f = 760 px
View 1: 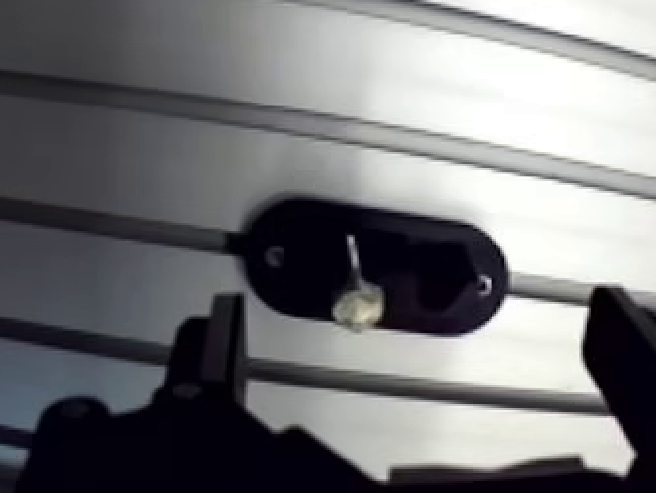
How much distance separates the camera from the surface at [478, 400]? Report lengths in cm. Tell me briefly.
Maybe 32.0 centimetres.
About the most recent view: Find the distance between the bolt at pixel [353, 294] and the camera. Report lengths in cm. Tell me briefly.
That's 24.8 centimetres.
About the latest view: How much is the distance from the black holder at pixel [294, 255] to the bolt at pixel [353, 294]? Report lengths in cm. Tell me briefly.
My estimate is 4.1 centimetres.
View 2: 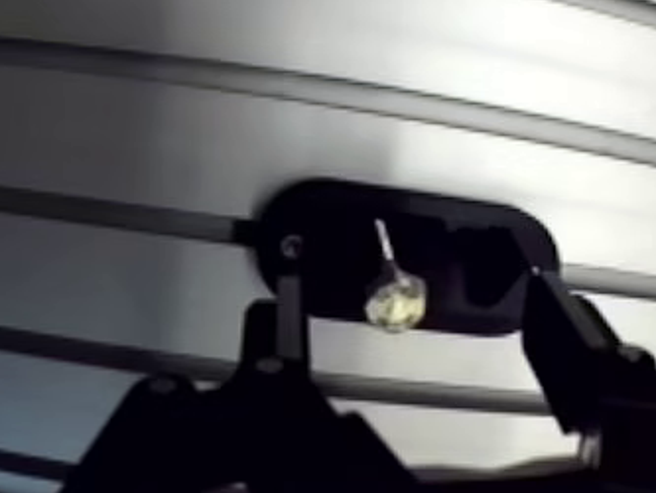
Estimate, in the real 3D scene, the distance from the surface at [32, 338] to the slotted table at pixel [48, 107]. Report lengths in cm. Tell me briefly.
It's about 8.2 centimetres.
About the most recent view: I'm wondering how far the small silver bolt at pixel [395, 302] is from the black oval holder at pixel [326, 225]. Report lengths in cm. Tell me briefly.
Just about 4.9 centimetres.
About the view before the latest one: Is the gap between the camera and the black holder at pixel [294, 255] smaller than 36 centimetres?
yes
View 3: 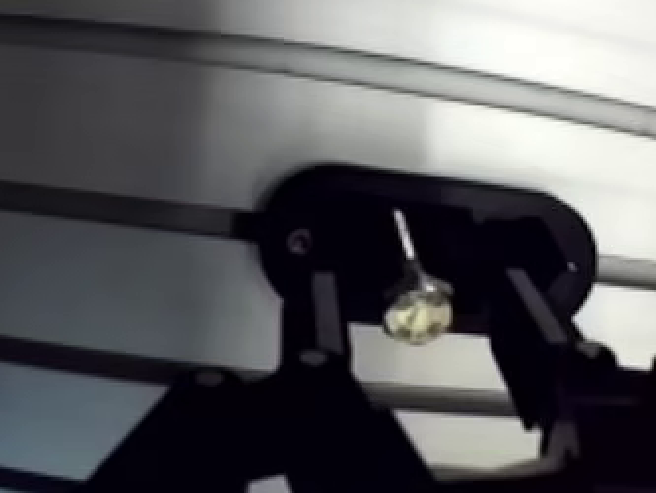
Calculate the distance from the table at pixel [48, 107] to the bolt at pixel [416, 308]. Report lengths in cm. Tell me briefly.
I'd say 11.9 centimetres.
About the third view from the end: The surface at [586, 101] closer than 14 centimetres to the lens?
no
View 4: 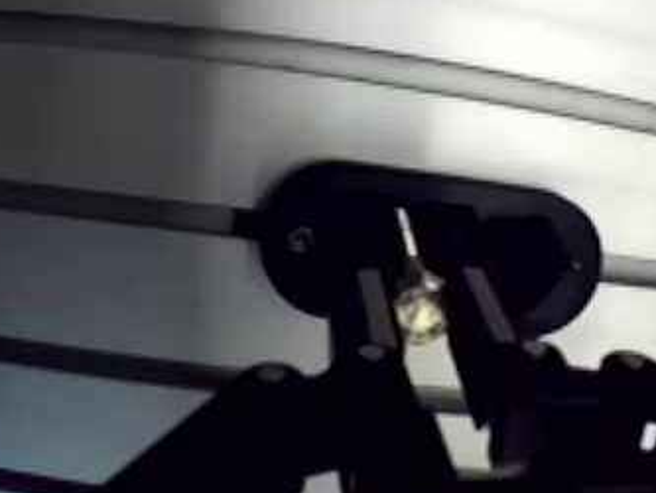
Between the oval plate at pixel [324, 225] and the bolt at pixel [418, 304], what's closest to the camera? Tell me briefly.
the bolt
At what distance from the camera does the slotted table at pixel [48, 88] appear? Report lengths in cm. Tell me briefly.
Approximately 20.3 centimetres.
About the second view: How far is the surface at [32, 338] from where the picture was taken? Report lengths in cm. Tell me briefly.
Depth: 25.4 centimetres.
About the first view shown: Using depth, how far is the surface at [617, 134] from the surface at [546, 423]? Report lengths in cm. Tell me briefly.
approx 12.9 centimetres
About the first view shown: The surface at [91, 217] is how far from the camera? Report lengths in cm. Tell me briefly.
Somewhere near 28.8 centimetres.
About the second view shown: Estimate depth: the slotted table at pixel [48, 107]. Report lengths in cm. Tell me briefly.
That's 23.4 centimetres.
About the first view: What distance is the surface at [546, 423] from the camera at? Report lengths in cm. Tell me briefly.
About 32.3 centimetres from the camera.
